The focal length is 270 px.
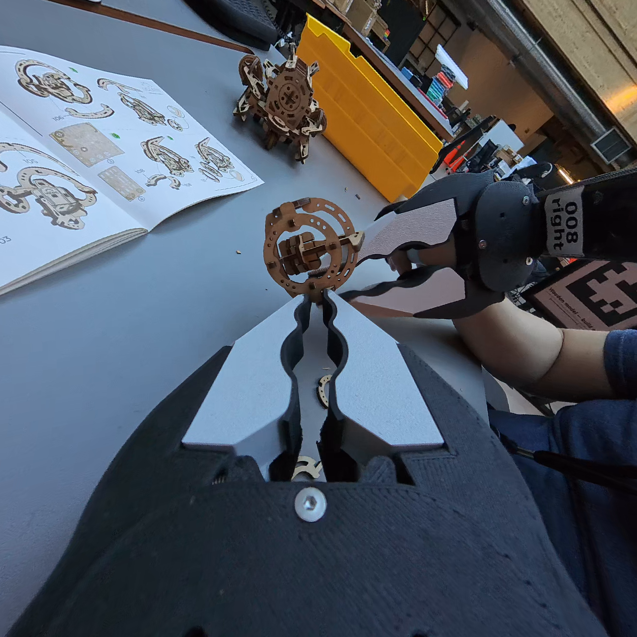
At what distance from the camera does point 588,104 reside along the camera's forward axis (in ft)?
16.049

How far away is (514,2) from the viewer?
15.182ft

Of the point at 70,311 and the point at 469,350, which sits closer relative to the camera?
the point at 70,311

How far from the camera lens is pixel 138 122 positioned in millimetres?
208

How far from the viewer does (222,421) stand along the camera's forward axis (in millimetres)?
70

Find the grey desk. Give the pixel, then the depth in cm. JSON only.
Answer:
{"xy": [103, 344], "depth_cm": 12.7}

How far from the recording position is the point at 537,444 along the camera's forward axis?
29.2 cm

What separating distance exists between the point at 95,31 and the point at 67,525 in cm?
39.4

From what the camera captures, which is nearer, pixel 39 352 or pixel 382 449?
pixel 382 449

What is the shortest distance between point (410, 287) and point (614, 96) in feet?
25.555

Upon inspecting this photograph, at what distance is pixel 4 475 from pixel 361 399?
0.124 m

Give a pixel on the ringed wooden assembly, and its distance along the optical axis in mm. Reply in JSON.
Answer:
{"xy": [310, 246], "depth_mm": 144}

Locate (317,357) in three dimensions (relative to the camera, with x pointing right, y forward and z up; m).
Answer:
(-0.001, 0.199, -0.029)

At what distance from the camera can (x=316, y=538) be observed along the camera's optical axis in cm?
4.6

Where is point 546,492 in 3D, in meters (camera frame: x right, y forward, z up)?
(0.214, 0.251, -0.164)

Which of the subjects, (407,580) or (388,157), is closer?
(407,580)

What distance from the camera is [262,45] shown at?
1.715 ft

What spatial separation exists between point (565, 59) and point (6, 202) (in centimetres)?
781.1

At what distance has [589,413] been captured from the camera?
280mm
